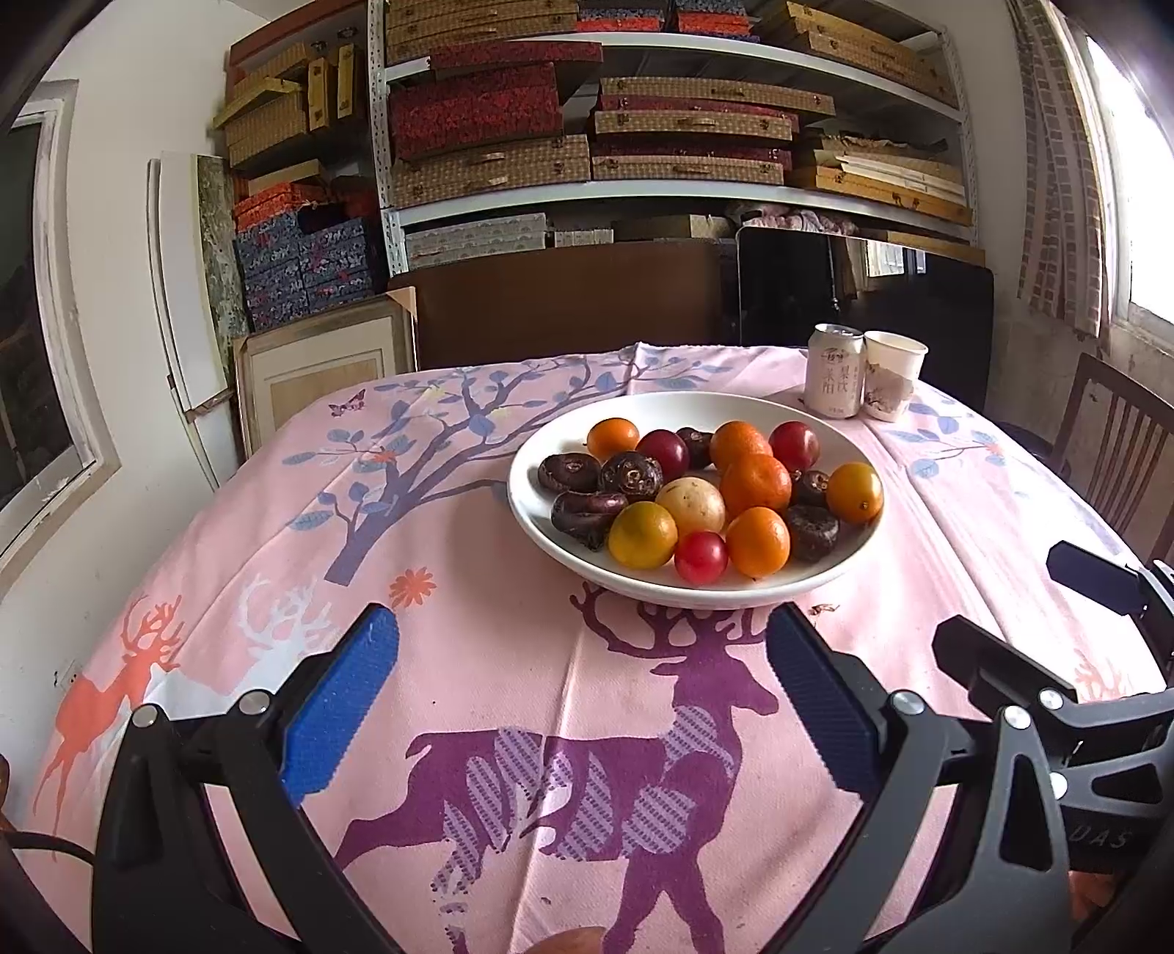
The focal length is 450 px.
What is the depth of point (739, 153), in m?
0.944
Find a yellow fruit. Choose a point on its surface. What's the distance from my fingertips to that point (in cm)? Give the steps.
Where the fingertips would meet: at (580, 600), depth ≈ 13.1 cm
Yellow fruit: at (642, 541), depth ≈ 23.0 cm
Ahead = object depth − fingertip depth = 23.0 − 13.1 = 9.9 cm
Right of the fingertips ≈ 3.2 cm
Down from the fingertips ≈ -0.4 cm
Total distance = √(ahead² + right² + down²) = √(9.9² + 3.2² + (-0.4)²) = 10.4 cm
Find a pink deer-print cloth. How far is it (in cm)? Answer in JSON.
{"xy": [564, 753], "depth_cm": 16.5}
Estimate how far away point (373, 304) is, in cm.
105.9
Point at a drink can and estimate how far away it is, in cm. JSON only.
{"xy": [833, 389], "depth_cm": 39.9}
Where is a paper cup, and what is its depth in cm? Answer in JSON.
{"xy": [894, 356], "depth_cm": 35.6}
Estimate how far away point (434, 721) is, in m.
0.180
